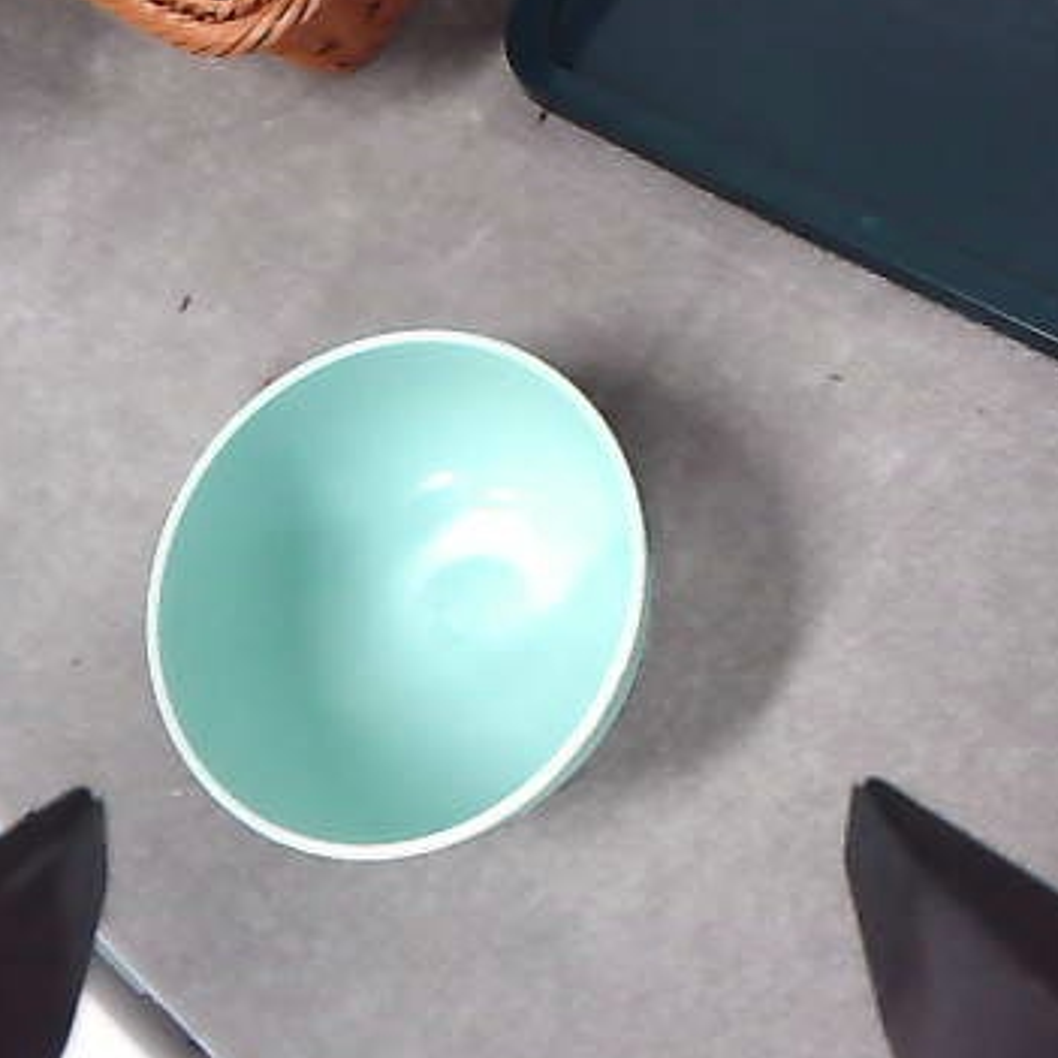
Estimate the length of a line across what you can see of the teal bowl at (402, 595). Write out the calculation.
True span: about 12.2 cm
Edge pixels: (371, 338), (423, 854)
Span in the image = sqrt((423 - 371)^2 + (854 - 338)^2) = 519 px
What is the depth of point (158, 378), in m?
0.414
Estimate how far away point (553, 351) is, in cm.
36.8
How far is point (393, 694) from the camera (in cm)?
34.5
